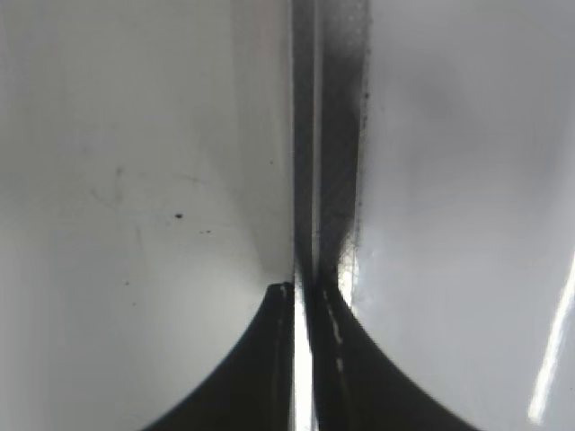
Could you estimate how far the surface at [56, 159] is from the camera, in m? 0.103 metres
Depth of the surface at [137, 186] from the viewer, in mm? 106 millimetres
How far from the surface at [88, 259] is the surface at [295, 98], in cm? 6.7 centimetres
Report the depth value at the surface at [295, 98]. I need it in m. 0.095 metres
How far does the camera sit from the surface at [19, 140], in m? 0.101 metres
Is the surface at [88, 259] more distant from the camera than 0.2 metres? nope
